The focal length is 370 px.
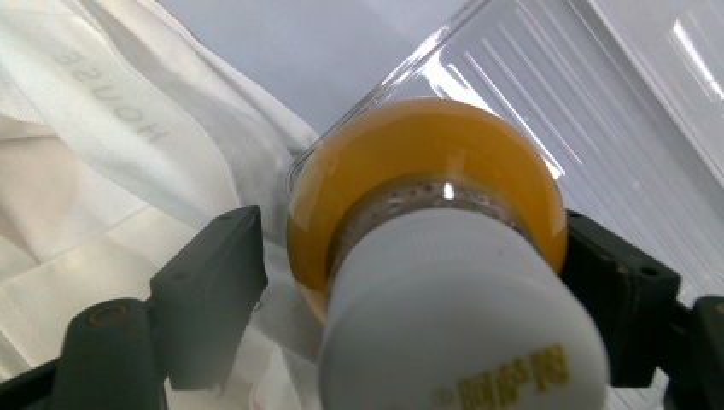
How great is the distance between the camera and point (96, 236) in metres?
0.23

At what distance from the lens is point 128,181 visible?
5.81 inches

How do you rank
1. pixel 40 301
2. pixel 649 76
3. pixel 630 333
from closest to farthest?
pixel 630 333 → pixel 649 76 → pixel 40 301

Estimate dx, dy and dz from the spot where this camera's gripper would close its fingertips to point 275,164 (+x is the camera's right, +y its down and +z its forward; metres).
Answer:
(-0.040, -0.021, 0.022)

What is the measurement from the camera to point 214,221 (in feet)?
0.30

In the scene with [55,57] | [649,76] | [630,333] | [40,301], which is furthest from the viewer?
[40,301]

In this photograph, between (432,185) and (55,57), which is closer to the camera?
(432,185)

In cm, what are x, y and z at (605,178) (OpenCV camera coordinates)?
(13.0, -1.4, 19.6)

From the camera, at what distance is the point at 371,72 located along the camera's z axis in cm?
19.3

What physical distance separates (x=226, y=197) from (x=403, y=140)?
78 millimetres

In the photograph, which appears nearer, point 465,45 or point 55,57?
point 55,57

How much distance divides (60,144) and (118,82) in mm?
121

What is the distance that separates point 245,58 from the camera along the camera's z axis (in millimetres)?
195

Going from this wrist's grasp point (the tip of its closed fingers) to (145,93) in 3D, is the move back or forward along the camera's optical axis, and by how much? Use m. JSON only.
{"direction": "forward", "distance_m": 0.023}

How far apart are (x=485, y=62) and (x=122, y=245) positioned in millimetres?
236

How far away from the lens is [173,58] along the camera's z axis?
0.14 meters

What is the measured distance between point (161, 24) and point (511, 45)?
15.7 cm

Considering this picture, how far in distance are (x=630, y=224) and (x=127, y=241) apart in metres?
0.29

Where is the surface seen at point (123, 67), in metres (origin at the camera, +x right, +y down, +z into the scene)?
(-0.089, -0.051, 0.138)

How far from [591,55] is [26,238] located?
1.105 ft

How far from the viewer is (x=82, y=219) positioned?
0.23m

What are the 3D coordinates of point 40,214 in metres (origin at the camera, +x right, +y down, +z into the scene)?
(-0.198, 0.006, 0.227)

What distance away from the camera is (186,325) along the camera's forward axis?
0.07 m

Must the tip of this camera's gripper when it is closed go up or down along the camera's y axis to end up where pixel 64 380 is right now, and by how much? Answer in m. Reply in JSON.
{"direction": "down", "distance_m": 0.018}

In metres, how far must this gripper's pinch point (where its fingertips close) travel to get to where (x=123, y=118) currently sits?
0.10

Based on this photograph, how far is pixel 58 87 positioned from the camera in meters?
0.13
